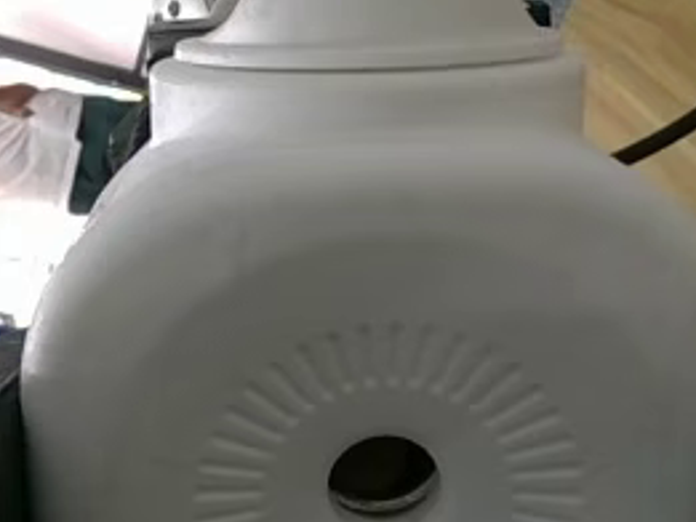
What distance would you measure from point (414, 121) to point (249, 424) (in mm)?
25

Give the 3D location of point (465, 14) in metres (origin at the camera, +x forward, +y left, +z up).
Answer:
(0.080, -0.009, 0.019)

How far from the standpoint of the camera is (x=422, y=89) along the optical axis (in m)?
0.076

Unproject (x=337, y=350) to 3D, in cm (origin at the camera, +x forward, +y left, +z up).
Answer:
(7.6, 0.1, -0.6)

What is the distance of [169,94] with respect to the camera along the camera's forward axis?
8.2 cm

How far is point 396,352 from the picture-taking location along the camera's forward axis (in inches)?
3.02

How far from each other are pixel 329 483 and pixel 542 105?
3.4 cm

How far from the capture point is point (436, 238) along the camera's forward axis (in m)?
0.074

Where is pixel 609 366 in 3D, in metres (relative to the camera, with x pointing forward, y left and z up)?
(0.077, -0.019, -0.008)

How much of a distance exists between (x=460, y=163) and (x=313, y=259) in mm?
12

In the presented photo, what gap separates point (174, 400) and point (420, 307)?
19mm

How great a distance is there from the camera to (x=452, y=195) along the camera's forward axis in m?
0.073

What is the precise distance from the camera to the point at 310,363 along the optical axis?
76 millimetres

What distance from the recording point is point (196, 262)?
0.073m

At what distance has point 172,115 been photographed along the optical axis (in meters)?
0.082

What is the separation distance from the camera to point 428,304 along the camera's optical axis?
0.075 m
